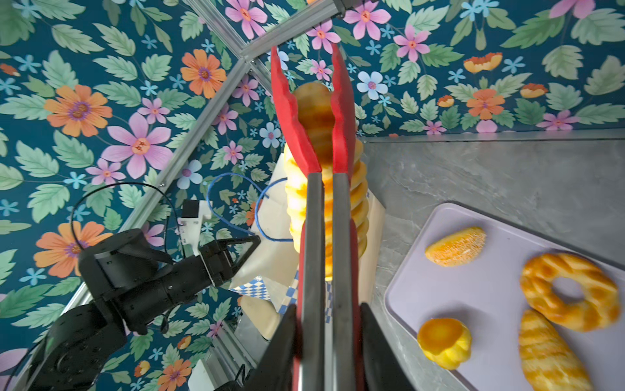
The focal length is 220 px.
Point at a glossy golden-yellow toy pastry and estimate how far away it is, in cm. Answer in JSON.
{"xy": [443, 336], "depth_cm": 36.4}
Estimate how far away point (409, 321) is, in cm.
44.8
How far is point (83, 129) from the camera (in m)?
0.479
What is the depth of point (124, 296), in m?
0.301
